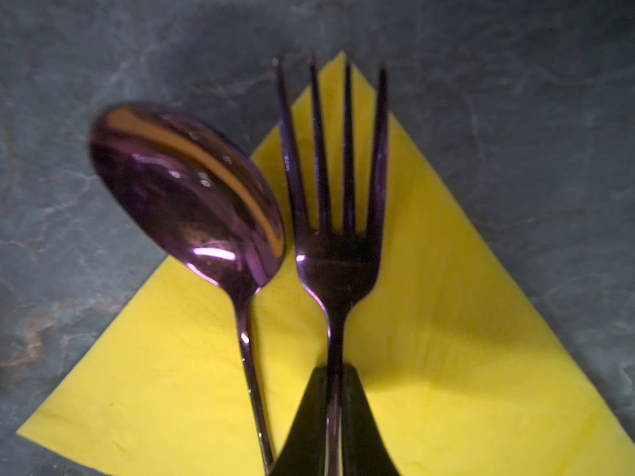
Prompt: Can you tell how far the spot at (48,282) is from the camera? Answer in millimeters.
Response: 106 mm

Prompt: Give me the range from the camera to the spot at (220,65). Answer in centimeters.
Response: 6.2 cm

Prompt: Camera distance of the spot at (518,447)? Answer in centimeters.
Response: 9.6 cm

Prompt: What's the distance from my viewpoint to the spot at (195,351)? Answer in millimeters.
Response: 105 mm

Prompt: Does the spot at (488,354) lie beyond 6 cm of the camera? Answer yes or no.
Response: yes

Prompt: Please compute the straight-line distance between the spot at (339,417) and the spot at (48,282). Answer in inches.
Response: 4.6 in

